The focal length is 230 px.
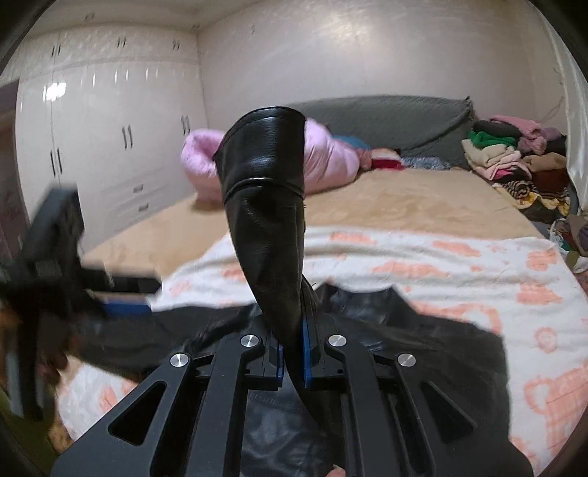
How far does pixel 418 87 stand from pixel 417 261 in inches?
74.76

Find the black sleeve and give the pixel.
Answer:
[266,206]

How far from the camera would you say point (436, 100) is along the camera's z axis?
1.327 meters

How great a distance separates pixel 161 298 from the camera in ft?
1.401

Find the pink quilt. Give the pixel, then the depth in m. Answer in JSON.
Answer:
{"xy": [331, 161], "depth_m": 1.009}

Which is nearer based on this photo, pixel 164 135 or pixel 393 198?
pixel 393 198

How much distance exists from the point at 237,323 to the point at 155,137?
7.622 feet

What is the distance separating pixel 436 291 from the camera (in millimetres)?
337

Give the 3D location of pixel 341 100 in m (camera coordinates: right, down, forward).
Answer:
(0.427, -1.241, 1.683)

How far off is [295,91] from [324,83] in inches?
12.19

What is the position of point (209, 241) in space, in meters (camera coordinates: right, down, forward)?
(-0.265, 0.003, 0.683)

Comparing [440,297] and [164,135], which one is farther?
[164,135]

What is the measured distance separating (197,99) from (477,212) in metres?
2.951

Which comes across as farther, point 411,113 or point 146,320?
point 411,113

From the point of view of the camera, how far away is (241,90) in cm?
209.0

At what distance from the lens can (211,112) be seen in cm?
235.5

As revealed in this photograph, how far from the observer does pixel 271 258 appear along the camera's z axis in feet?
0.262

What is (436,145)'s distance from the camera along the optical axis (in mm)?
1413

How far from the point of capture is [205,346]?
0.282 metres
